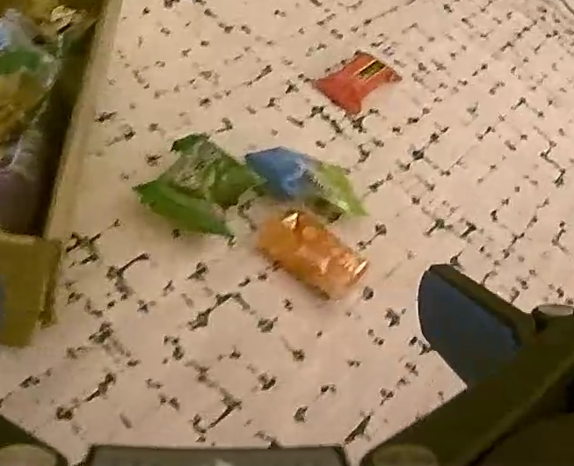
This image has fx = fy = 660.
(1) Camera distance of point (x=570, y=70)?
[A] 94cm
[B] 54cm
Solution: B
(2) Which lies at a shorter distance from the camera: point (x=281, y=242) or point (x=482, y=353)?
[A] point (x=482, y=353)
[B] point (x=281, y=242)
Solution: A
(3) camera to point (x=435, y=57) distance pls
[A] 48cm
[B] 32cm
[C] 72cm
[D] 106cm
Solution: A
